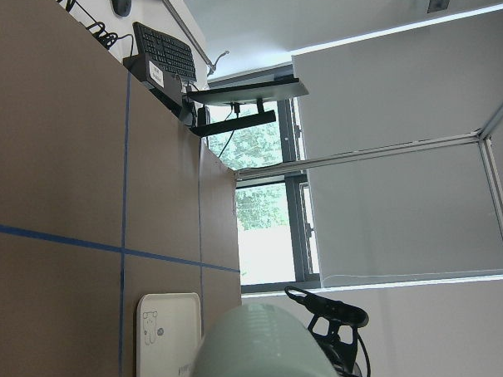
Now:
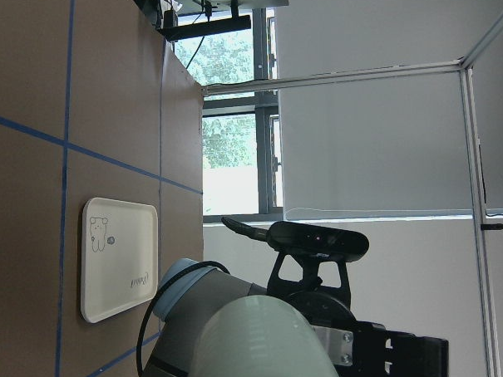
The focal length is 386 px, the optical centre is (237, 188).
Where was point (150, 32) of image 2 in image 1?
[188, 136]
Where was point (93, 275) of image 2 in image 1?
[146, 367]
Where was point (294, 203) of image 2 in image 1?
[331, 270]
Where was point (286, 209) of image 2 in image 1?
[323, 277]
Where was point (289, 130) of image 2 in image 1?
[320, 200]
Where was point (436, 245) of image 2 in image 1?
[484, 308]
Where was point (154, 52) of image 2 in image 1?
[192, 153]
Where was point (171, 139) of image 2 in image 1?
[209, 225]
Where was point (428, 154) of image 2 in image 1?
[463, 214]
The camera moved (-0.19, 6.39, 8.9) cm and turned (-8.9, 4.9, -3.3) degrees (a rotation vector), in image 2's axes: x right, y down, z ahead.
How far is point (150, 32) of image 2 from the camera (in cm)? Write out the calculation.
Match in image 1: (188, 136)
Lens distortion: small
With the camera's turn undone = (188, 136) rotated by (8.9, -4.9, 3.3) degrees = (157, 68)
Disparity in y = 68 − 32 = 36 px
Pixels from centre = 68 − 188 = -120 px
Depth = (focal length × move down − pixels from centre × move ahead) / disparity = (386 × 6.39 − (-120) × 8.9) / 36 = (2466.54 − (-1068)) / 36 = 3534.54 / 36 = 98.2 cm
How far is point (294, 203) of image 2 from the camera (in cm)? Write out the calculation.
Match in image 1: (331, 270)
Lens distortion: small
With the camera's turn undone = (331, 270) rotated by (8.9, -4.9, 3.3) degrees = (292, 212)
Disparity in y = 212 − 203 = 9 px, too small to triangulate
Depth by eye ≈ 245.0 cm
